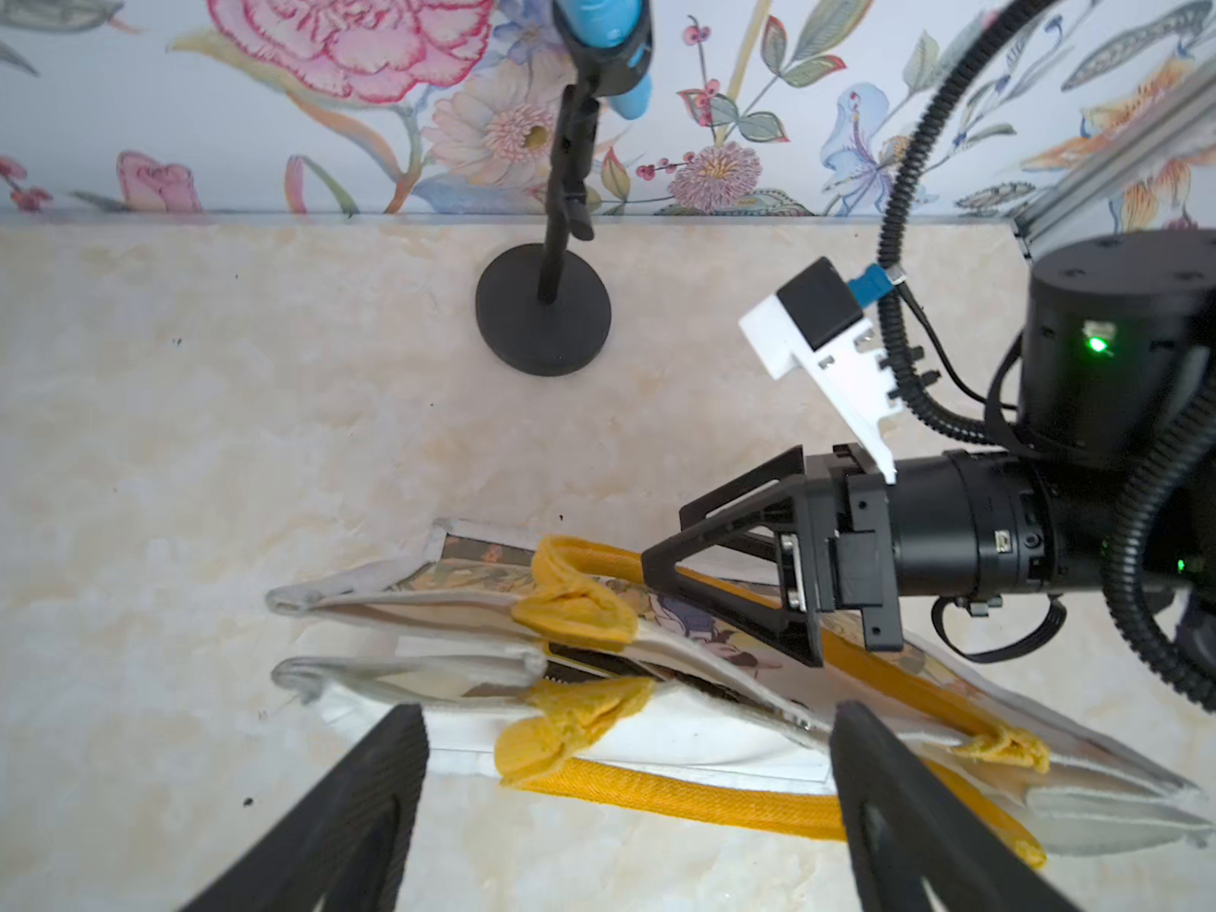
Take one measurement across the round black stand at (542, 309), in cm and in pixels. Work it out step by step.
True size: about 10.8 cm
Edge pixels: (476, 309), (610, 309)
Size in the image = 610 - 476 = 134 px
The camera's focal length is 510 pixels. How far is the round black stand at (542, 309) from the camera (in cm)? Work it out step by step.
Distance from the camera = focal length * true size / size in the image = 510 * 10.8 / 134 = 41.1 cm
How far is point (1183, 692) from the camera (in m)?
0.157
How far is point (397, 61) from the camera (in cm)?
33.2
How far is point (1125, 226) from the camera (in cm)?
57.9
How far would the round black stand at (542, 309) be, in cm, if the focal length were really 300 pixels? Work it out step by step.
Distance from the camera = focal length * true size / size in the image = 300 * 10.8 / 134 = 24.2 cm
